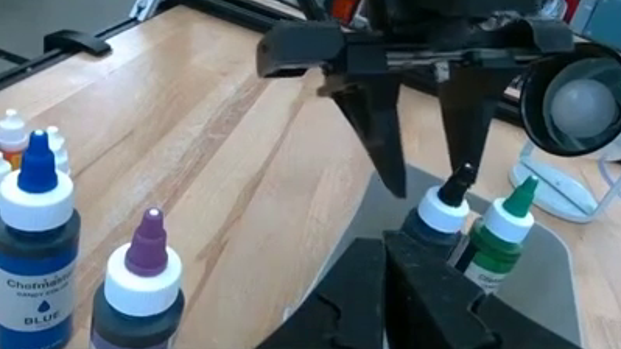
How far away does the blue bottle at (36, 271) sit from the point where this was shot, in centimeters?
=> 22.0
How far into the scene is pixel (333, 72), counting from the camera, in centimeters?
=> 26.3
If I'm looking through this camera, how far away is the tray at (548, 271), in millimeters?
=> 314
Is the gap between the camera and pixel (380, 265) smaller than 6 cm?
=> no
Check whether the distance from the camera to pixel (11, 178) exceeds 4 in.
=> yes
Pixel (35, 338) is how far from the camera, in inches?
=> 9.5
